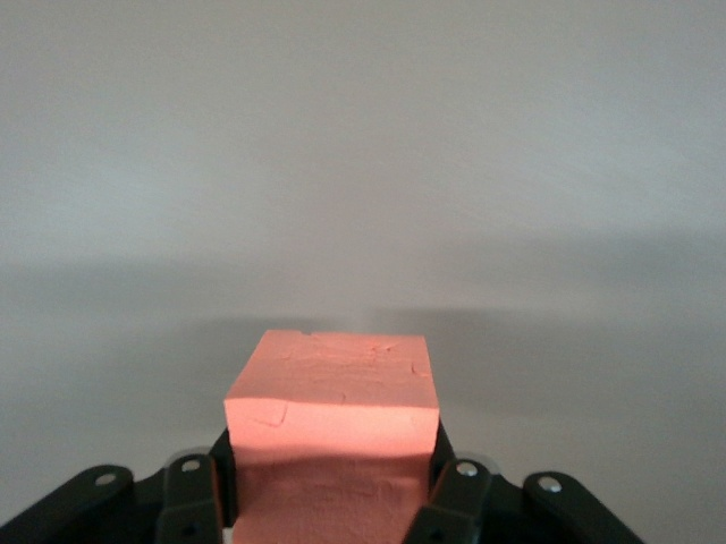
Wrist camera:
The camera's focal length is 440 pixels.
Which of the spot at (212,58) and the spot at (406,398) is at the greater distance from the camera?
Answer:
The spot at (212,58)
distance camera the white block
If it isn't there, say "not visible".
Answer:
not visible
